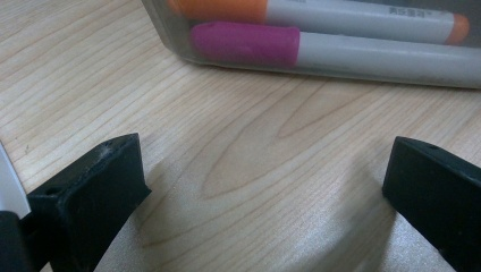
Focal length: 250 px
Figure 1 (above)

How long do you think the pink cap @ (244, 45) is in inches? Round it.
2
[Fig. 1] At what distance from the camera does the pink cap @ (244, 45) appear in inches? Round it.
4
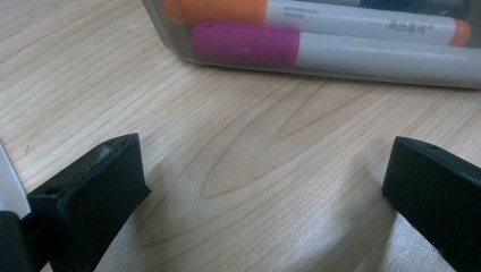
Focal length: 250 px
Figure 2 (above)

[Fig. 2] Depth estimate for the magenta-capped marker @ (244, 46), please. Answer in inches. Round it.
4
